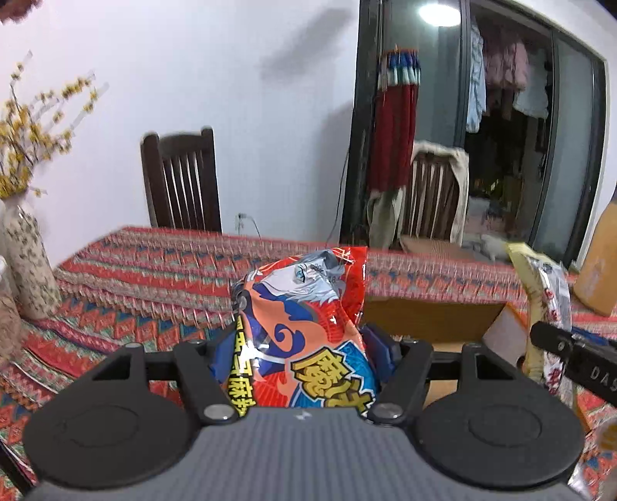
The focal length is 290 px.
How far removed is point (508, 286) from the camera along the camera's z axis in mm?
487

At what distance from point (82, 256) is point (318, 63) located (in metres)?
1.646

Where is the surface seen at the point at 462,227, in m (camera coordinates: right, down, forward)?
(0.906, -0.168, 1.480)

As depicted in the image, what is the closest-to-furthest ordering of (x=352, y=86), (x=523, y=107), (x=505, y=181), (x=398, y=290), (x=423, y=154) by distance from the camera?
(x=398, y=290), (x=423, y=154), (x=352, y=86), (x=523, y=107), (x=505, y=181)

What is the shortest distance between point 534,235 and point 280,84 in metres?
2.288

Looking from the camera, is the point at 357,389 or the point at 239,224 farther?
the point at 239,224

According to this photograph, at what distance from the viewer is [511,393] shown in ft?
0.181

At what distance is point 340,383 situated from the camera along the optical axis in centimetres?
11.1

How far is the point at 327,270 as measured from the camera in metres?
0.165

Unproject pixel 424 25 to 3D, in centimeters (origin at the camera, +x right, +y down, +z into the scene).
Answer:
(82.3, -159.4, 137.2)

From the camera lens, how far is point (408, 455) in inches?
1.73

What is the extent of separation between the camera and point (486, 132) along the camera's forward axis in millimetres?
2789

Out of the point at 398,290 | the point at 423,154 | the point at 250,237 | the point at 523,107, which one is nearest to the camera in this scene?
the point at 398,290

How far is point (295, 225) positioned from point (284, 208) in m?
0.145

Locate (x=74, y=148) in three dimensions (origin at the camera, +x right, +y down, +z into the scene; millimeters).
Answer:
(-471, -222, 418)

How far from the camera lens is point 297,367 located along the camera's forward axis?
0.384 feet

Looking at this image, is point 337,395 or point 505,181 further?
point 505,181

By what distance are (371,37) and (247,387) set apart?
6.159 ft

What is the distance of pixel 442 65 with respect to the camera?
148.1 cm

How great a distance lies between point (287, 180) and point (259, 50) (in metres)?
0.855

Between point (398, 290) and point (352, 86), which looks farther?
point (352, 86)

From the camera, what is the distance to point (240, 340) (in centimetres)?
12.5

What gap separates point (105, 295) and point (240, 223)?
123.4 centimetres
